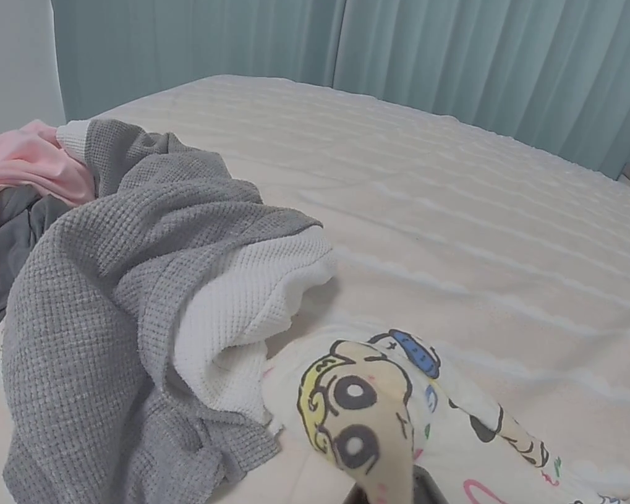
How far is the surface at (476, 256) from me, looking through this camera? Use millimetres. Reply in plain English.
The surface at (476, 256) sits 309 millimeters from the camera.
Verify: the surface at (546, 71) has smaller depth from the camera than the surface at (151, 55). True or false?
true
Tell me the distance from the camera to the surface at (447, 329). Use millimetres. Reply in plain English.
The surface at (447, 329) sits 225 millimeters from the camera.
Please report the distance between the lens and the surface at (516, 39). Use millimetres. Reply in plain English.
The distance between the lens and the surface at (516, 39) is 910 millimeters.
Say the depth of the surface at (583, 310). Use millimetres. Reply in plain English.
The camera sees the surface at (583, 310) at a depth of 247 millimeters.
